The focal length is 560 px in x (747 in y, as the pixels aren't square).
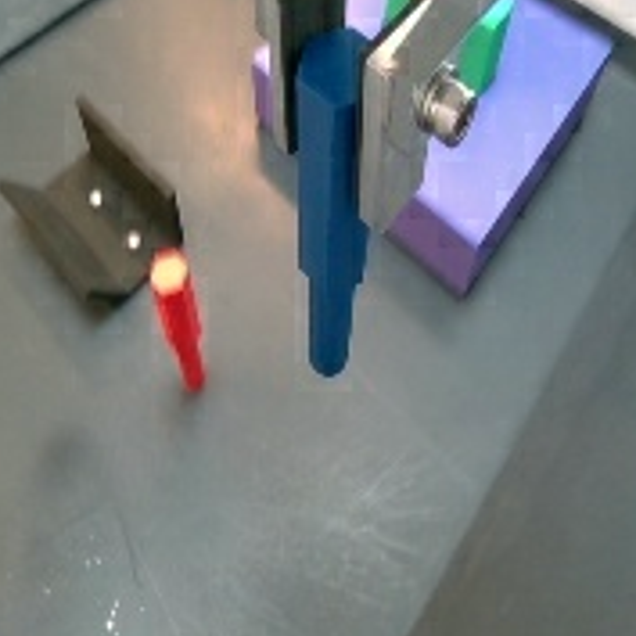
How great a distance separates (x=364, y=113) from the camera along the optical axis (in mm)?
124

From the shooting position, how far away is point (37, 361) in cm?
41.3

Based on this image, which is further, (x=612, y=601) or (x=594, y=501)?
(x=594, y=501)

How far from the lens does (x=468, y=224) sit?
15.99 inches

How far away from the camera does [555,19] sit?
512mm

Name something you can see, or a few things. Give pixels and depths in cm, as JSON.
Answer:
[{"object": "peg", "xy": [332, 235], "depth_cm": 15.7}, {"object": "board", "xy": [530, 134], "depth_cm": 44.8}]

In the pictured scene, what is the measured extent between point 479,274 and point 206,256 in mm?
223

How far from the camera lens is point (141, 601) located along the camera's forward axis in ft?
1.141

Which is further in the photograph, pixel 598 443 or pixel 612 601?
pixel 598 443

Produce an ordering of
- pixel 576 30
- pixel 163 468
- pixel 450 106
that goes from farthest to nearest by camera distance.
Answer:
pixel 576 30 > pixel 163 468 > pixel 450 106

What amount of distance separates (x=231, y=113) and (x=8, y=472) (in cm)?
29.7

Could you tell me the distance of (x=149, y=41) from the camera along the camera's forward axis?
567 mm

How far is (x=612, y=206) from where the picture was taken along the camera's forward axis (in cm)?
49.0

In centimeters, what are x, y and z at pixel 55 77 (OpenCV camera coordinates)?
(-26.1, -18.0, 54.3)

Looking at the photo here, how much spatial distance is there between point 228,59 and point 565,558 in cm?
44.9

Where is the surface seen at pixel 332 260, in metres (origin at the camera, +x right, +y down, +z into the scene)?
(0.004, -0.013, 0.165)

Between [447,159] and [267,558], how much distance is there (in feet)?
0.840

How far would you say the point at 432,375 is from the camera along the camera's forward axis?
0.417 meters
